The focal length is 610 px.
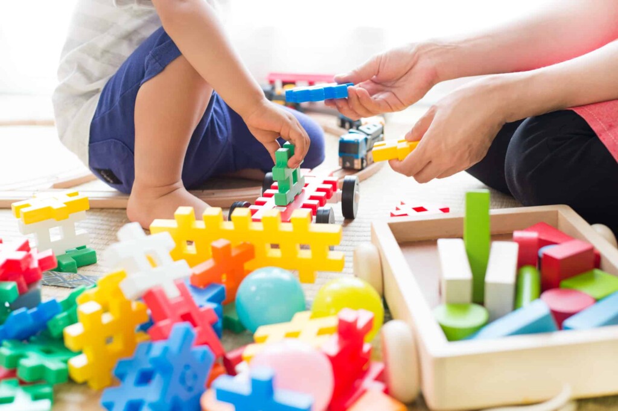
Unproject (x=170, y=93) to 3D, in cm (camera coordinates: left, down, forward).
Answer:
(23, -18, 100)

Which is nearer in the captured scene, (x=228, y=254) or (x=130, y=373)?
(x=130, y=373)

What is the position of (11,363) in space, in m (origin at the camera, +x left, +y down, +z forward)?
(0.28, 0.15, 0.58)

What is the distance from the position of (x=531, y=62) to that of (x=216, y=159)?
1.93 feet

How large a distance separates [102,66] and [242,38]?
0.82m

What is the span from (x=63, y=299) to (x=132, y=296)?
210mm

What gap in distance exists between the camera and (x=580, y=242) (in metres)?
0.62

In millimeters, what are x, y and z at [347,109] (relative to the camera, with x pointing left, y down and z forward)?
(-63, -155, 983)

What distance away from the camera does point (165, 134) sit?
1.00m

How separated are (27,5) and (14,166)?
35.1 inches

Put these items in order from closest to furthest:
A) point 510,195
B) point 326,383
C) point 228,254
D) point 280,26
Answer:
point 326,383, point 228,254, point 510,195, point 280,26

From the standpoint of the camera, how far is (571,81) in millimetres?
763

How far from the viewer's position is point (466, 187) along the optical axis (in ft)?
3.74

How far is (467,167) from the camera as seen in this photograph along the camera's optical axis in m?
0.84

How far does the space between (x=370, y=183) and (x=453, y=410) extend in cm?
71

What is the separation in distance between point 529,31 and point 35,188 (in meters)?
0.94

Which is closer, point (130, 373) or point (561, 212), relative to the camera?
point (130, 373)

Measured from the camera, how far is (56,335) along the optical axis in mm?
630

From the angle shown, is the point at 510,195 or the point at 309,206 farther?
the point at 510,195

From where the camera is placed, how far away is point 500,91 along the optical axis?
758 millimetres

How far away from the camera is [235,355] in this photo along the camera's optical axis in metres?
0.58

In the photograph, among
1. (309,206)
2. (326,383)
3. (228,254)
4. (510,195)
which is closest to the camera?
(326,383)

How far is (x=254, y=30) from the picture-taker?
6.15 feet
